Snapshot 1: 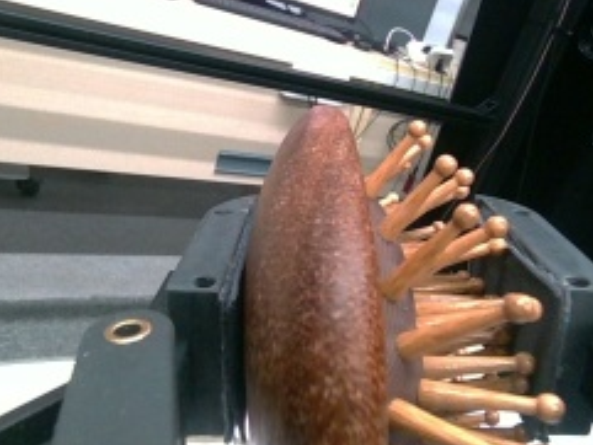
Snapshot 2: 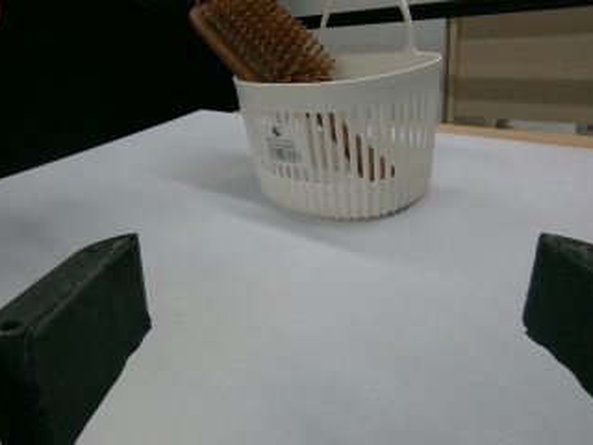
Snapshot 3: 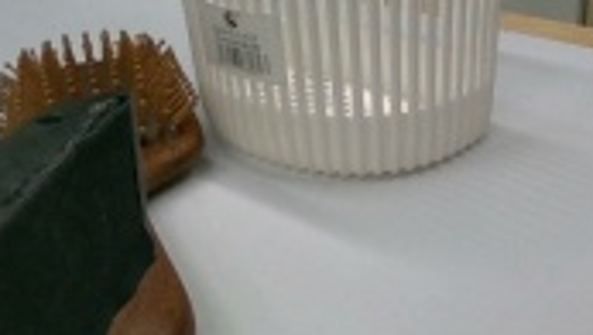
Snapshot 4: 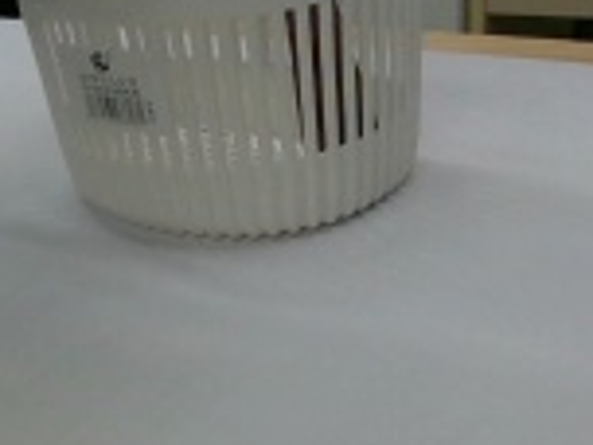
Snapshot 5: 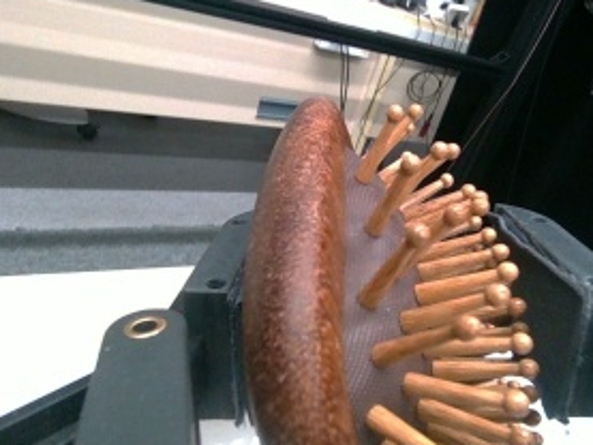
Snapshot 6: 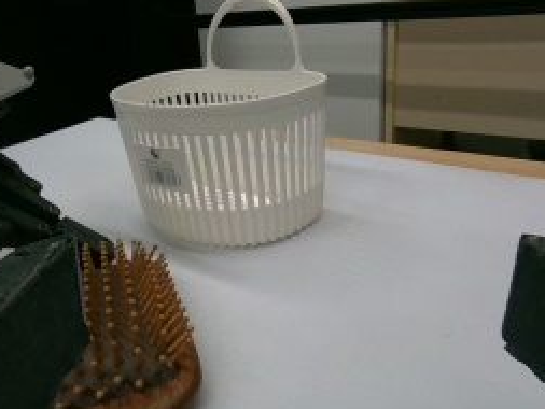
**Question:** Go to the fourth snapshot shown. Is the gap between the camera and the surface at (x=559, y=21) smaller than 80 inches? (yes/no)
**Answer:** yes

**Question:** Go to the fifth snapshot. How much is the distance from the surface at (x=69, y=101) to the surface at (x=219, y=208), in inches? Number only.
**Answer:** 21

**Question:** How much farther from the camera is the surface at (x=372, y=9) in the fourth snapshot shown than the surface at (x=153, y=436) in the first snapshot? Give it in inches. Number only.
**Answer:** 9

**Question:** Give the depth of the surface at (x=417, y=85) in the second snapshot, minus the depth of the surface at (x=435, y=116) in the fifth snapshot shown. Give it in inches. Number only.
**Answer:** -53

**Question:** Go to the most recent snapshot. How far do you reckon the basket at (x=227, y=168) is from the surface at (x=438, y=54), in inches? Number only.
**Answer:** 50

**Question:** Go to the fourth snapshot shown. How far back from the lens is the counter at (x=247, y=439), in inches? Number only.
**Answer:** 9

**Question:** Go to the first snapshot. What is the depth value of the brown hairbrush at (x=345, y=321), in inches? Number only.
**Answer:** 3

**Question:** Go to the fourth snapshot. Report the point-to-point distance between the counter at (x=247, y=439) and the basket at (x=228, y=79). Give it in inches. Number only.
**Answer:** 5

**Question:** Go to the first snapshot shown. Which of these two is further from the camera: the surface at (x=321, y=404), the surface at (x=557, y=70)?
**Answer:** surface at (x=557, y=70)

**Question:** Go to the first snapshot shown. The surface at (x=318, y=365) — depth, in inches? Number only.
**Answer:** 3

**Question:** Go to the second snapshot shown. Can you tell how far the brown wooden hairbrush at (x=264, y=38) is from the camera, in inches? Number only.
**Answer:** 13

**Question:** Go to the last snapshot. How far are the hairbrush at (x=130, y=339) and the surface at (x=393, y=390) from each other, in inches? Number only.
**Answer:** 5

